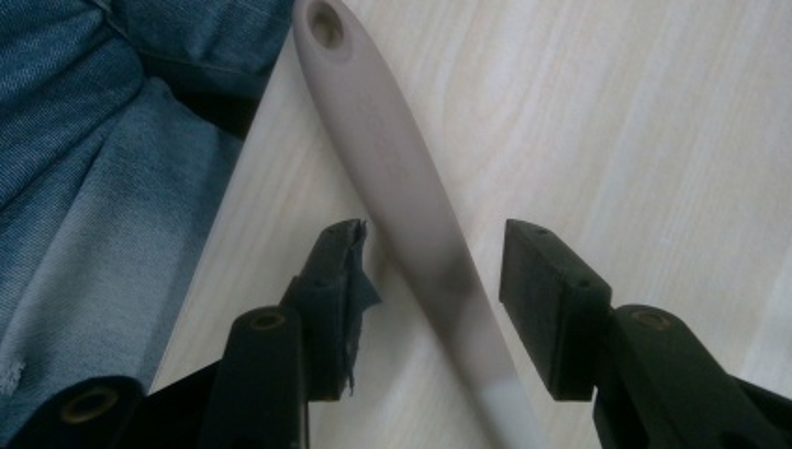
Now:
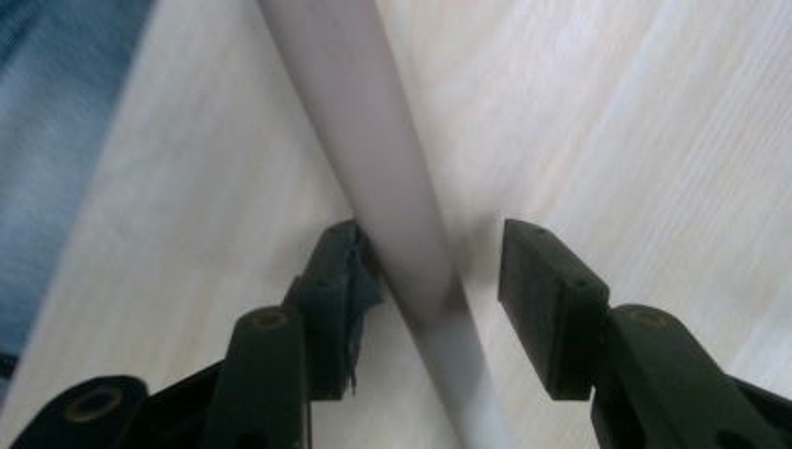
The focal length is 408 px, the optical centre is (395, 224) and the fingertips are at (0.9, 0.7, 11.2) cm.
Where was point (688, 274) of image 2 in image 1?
[685, 312]
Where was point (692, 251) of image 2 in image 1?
[685, 293]
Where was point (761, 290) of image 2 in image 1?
[746, 321]
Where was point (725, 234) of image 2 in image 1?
[709, 278]
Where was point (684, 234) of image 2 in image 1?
[676, 281]
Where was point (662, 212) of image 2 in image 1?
[655, 265]
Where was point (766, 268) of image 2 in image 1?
[747, 301]
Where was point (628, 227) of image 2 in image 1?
[631, 278]
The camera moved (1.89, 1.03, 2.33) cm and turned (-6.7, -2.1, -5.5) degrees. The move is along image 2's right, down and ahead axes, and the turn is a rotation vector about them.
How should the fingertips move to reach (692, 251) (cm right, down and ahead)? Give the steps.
Same point in image 1: (685, 293)
Lens distortion: small
Corrected for the turn = (685, 293) rotated by (6.7, 2.1, 5.5) degrees = (697, 274)
Disparity in y = 274 - 251 = 23 px
Pixels from centre = 274 - 224 = 50 px
Depth = (focal length · move down - pixels from centre · move ahead) / disparity = (408 · 1.03 - 50 · 2.33) / 23 = (420.24 - 116.5) / 23 = 303.74 / 23 = 13.2 cm
Right of the camera = (x - centre x) · depth / focal length = (692 - 395) · 13.2 / 408 = 9.6 cm
Down from the camera = (y - centre y) · depth / focal length = (251 - 224) · 13.2 / 408 = 0.9 cm
Offset = (right, down, depth) - fingertips = (9.6, 0.9, 13.2) - (0.9, 0.7, 11.2) = (8.7, 0.2, 2.0) cm
Would the fingertips close on that exact spot? no
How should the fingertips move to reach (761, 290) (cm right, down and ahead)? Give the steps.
Same point in image 1: (746, 321)
Lens distortion: small
Corrected for the turn = (746, 321) rotated by (6.7, 2.1, 5.5) degrees = (754, 308)
Disparity in y = 308 - 290 = 18 px
Pixels from centre = 308 - 224 = 84 px
Depth = (focal length · move down - pixels from centre · move ahead) / disparity = (408 · 1.03 - 84 · 2.33) / 18 = (420.24 - 195.72) / 18 = 224.52 / 18 = 12.5 cm
Right of the camera ≈ 11.4 cm
Down from the camera ≈ 2.1 cm
Offset = (right, down, depth) - fingertips = (11.4, 2.1, 12.5) - (0.9, 0.7, 11.2) = (10.5, 1.4, 1.3) cm
Would the fingertips close on that exact spot? no
